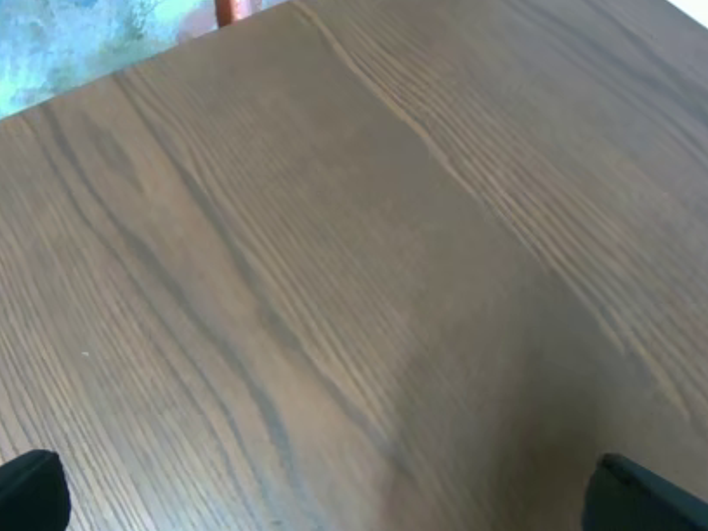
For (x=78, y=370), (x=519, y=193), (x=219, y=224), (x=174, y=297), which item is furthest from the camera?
(x=519, y=193)

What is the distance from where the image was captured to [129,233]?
1.423 feet

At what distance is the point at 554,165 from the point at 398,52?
18.6 centimetres

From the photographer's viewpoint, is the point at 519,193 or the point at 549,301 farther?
the point at 519,193

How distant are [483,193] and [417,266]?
92 millimetres

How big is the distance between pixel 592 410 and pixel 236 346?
25.0cm

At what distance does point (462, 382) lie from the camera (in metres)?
0.39

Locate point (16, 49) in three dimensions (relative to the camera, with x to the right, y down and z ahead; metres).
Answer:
(-0.297, -0.190, 0.482)

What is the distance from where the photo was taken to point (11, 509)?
0.08 metres

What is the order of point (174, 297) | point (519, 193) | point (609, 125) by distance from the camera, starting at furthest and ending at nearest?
1. point (609, 125)
2. point (519, 193)
3. point (174, 297)

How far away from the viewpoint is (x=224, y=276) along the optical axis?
0.42m

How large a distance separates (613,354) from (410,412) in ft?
0.51

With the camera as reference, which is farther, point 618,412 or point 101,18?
point 101,18

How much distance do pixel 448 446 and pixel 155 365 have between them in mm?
207

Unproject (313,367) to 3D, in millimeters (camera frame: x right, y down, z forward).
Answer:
(-29, 71, 391)

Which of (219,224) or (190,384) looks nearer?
(190,384)

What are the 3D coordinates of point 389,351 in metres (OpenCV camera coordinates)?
(0.025, 0.061, 0.401)

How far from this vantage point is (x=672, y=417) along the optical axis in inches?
15.47

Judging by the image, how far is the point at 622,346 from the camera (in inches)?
16.39

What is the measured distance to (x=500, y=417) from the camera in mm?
384

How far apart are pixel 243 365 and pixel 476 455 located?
16.7 centimetres

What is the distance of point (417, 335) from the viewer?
40.9 centimetres

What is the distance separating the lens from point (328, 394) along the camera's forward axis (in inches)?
15.04
